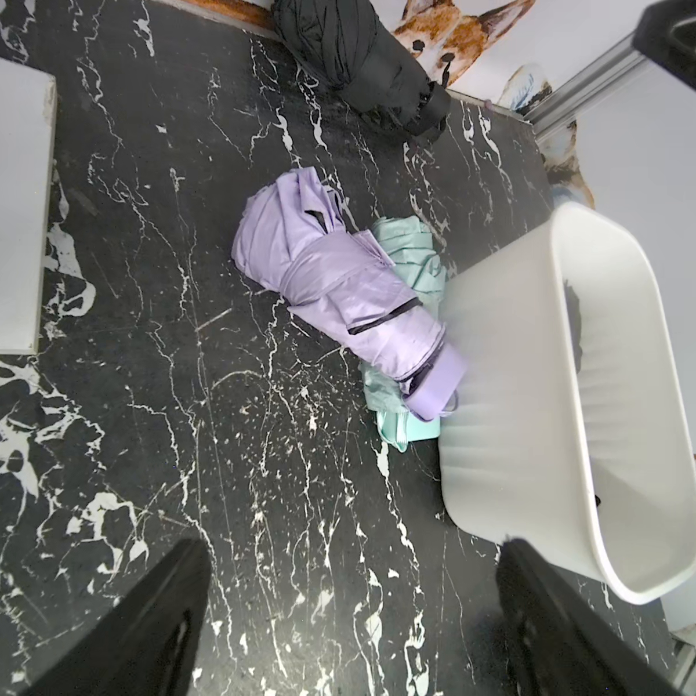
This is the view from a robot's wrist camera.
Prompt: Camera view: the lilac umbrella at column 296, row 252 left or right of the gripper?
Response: Left.

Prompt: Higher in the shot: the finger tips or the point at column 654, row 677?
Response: The finger tips.

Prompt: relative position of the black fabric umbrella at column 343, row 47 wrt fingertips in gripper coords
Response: Left: 0.4 inches; up: 5.5 inches; forward: 11.7 inches.

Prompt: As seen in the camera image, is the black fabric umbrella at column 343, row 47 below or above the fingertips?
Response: Above.

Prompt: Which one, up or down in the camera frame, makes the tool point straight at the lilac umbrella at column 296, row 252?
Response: Up.

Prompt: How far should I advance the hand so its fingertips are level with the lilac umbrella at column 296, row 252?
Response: 6.8 inches.

